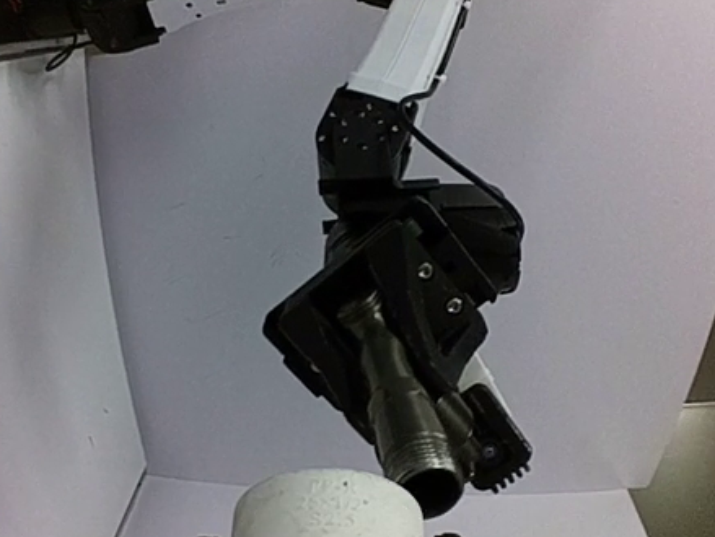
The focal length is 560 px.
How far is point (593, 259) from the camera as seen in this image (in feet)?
2.525

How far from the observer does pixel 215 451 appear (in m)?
0.918

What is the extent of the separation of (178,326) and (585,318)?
0.617m

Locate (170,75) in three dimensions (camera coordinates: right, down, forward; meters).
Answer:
(-0.238, -0.249, 0.665)

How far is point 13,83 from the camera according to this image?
485 millimetres

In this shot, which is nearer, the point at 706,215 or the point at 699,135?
the point at 699,135

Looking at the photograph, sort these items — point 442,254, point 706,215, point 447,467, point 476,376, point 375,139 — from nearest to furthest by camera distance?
point 447,467, point 442,254, point 476,376, point 375,139, point 706,215

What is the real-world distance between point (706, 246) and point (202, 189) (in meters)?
0.752

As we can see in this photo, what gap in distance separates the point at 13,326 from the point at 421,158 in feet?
1.695

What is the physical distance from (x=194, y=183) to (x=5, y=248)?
0.929 feet

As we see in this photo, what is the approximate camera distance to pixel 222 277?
0.782 meters

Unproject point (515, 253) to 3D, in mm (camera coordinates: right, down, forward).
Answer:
(97, -10, 336)

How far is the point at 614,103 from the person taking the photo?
678 millimetres

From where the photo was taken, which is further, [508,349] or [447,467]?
[508,349]

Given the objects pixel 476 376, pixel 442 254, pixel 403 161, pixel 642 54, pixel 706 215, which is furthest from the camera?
pixel 706 215

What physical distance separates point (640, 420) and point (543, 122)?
0.567 meters

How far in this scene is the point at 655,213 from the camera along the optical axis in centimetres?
74.0

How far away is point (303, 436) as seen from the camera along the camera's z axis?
90.4 cm

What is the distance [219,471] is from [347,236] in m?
0.768

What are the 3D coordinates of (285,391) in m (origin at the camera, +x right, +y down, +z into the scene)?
(-0.112, 0.193, 0.863)

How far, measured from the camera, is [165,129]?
694mm

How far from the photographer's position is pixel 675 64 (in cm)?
65.2

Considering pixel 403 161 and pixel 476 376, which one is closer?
pixel 476 376
